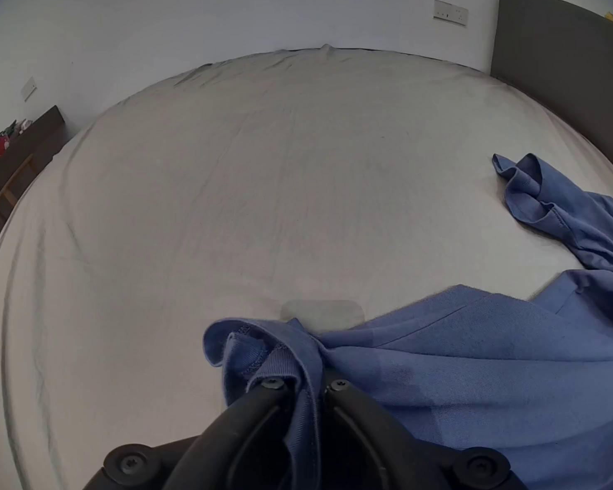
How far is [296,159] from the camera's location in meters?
0.210

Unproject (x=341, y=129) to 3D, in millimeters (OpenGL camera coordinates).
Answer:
(38, 129, -243)

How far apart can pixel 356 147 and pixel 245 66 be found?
0.667 metres

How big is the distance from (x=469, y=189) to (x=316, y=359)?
188 mm

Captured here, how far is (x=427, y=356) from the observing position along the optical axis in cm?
9.6

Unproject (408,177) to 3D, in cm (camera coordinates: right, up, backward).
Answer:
(8.6, 5.8, -18.4)

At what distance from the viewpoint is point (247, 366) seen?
0.333 ft

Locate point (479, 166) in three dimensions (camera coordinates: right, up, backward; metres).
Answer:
(0.176, 0.085, -0.194)

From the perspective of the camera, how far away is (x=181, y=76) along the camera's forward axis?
2.338ft

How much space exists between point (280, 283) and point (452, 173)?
18.3 centimetres

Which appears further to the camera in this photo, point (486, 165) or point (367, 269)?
point (486, 165)

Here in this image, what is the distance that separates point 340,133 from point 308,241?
15.1 centimetres

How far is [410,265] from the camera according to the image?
0.133 meters

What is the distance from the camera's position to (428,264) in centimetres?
13.2

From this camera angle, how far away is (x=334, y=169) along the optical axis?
19.6cm

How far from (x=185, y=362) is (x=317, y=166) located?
17.8 centimetres

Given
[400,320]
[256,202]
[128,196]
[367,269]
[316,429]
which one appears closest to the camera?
[316,429]

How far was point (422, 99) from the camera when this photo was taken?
315mm

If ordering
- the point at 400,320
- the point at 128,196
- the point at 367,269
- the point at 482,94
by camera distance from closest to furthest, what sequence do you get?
1. the point at 400,320
2. the point at 367,269
3. the point at 128,196
4. the point at 482,94

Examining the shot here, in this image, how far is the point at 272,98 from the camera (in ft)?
1.102

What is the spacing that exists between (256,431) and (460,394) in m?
0.091

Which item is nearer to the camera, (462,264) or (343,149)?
(462,264)

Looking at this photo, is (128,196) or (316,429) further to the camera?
(128,196)
